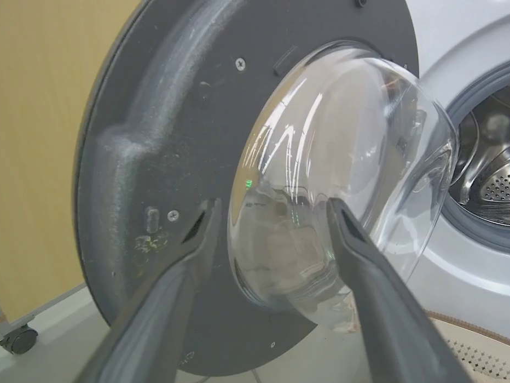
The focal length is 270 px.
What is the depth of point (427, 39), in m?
0.42
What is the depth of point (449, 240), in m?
0.53
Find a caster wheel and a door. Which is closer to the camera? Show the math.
Caster wheel: at (19, 340), depth ~ 57.9 cm
Door: at (150, 137), depth ~ 15.7 cm
Comparison: 15.7 < 57.9
Closer to the camera: door
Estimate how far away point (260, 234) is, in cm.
21.6
